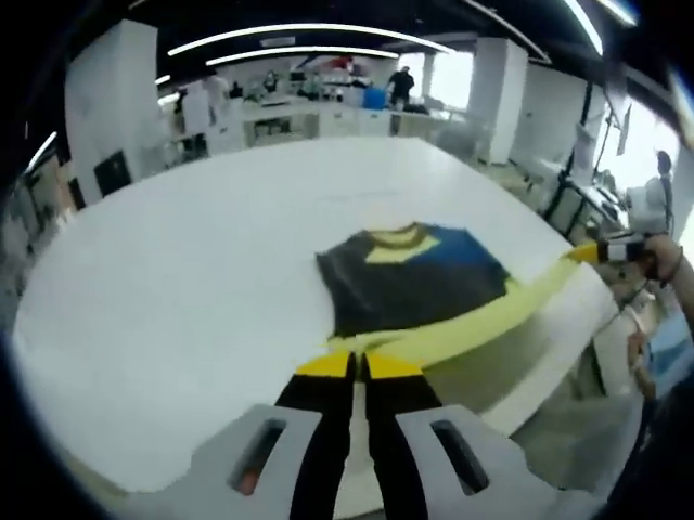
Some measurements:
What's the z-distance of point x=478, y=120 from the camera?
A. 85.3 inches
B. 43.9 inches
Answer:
A. 85.3 inches
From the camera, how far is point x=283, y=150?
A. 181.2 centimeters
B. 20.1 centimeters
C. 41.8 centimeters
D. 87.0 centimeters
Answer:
D. 87.0 centimeters
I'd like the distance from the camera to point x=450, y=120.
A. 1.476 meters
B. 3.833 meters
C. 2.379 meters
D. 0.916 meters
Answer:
C. 2.379 meters
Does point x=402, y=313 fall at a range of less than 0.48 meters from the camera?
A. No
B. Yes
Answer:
B. Yes
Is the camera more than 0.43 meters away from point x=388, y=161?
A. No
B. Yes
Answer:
B. Yes
